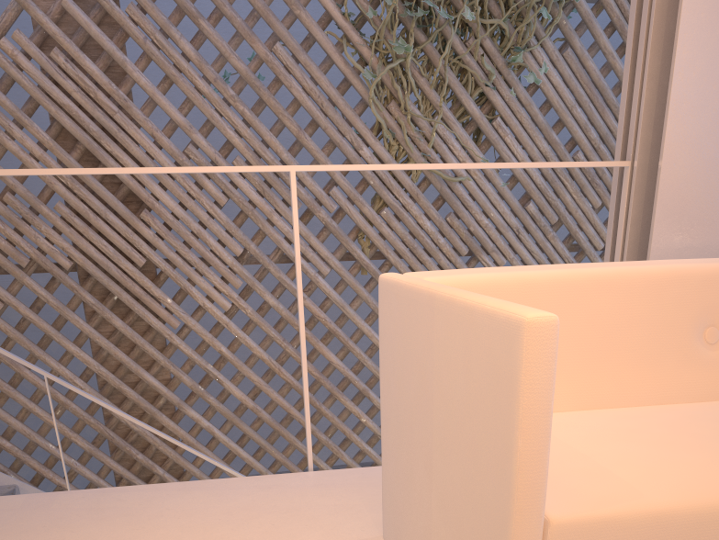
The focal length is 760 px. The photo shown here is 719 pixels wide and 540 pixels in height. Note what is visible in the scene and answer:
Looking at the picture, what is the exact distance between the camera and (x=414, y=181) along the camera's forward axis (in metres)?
2.92

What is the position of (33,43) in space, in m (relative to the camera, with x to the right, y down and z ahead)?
(-0.91, -0.57, 2.56)

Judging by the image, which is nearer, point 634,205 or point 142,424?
point 634,205

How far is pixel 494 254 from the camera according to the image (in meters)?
2.99

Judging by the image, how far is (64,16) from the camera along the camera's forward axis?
266 centimetres

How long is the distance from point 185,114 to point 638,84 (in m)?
1.64

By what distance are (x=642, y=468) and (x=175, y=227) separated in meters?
2.21

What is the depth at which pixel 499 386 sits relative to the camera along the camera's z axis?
0.57 metres

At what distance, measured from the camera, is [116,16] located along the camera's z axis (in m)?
2.62

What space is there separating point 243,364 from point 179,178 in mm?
585

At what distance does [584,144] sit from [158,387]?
1720mm

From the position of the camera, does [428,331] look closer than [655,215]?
Yes

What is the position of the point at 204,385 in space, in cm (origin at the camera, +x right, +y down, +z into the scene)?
(-55, 38, 276)

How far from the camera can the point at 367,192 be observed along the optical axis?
4301 mm

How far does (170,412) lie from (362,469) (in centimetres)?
157

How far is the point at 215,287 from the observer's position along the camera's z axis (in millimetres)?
2769

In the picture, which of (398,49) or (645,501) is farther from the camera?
(398,49)

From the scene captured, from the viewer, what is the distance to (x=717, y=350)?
37.1 inches

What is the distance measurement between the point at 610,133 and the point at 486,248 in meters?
0.58

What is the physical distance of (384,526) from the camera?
1011 mm

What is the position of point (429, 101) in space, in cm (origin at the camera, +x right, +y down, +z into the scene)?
(23, -50, 291)

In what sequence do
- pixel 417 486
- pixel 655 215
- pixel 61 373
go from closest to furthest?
pixel 417 486 < pixel 655 215 < pixel 61 373

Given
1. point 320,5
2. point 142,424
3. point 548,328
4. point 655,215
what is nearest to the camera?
point 548,328
